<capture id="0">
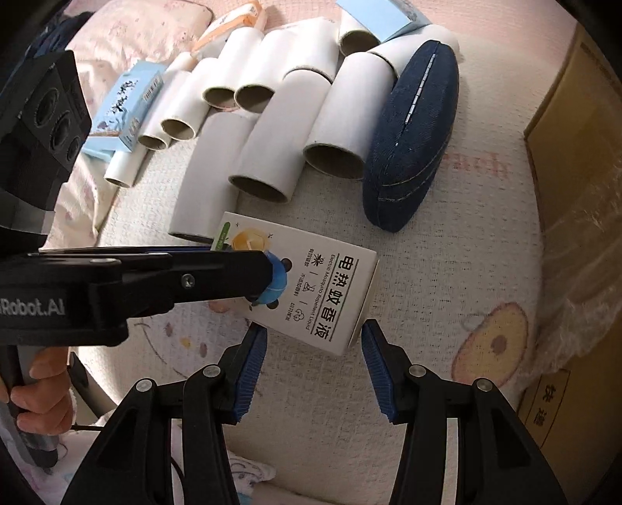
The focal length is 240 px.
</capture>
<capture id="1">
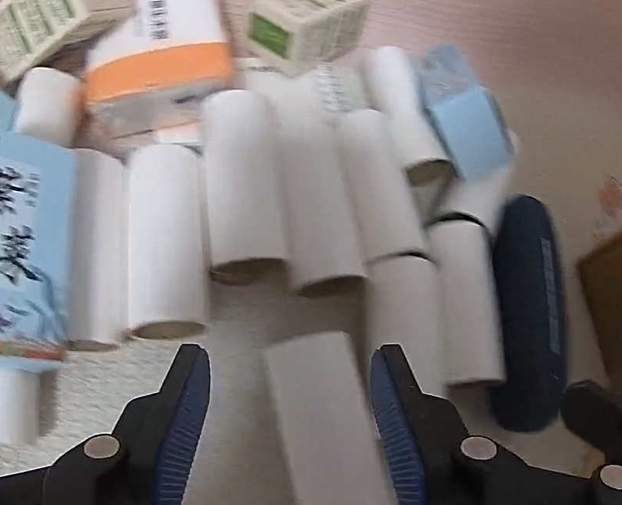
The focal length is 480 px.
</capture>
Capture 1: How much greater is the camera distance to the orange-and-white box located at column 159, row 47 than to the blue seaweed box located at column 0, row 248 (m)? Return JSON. {"value_m": 0.089}
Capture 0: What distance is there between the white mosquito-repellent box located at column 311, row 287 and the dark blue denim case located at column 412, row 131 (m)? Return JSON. {"value_m": 0.091}
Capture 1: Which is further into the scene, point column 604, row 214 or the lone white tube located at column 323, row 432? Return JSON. {"value": "point column 604, row 214"}
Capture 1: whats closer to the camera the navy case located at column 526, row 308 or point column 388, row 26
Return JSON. {"value": "navy case located at column 526, row 308"}
